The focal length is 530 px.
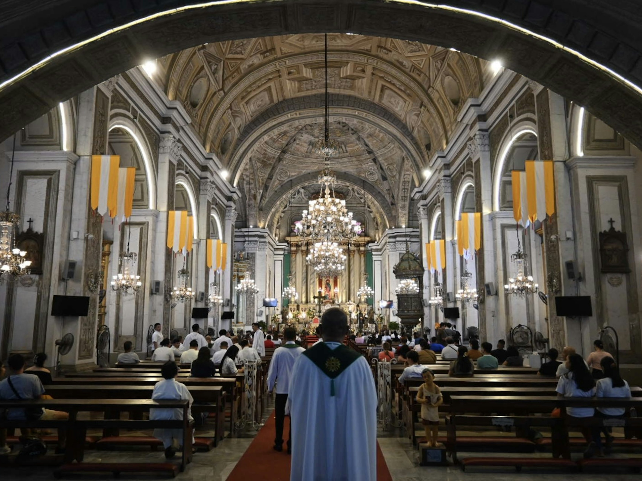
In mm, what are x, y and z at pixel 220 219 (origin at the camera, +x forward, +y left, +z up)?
(21637, 4073, 867)

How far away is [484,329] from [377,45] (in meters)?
10.0

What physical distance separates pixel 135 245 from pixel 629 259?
1134 cm

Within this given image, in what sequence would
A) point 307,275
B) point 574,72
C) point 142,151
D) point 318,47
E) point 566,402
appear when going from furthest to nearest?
point 307,275
point 318,47
point 142,151
point 574,72
point 566,402

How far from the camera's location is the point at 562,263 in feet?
31.4

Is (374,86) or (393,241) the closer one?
(374,86)

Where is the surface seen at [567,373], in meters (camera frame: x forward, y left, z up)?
(5.42, -2.52, -1.36)

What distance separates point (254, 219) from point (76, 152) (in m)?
20.3

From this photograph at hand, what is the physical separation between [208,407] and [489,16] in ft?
17.5

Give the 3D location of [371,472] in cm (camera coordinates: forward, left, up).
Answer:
(310, -29, -135)

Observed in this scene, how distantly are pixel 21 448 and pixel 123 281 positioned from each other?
6.72 m

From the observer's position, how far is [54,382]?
6.75 metres

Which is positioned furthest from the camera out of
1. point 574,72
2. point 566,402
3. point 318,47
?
point 318,47

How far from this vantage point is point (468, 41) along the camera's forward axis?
6.51 meters

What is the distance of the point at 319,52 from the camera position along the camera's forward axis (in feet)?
61.5

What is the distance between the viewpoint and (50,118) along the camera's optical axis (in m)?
9.73

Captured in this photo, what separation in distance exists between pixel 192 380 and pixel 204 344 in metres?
5.44

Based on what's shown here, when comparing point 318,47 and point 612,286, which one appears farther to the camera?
point 318,47

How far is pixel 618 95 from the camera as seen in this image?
5.72 m

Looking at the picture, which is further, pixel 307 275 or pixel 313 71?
pixel 307 275

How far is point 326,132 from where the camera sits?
1673 cm

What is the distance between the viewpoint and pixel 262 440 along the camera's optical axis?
20.9 feet

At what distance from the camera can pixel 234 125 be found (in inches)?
815
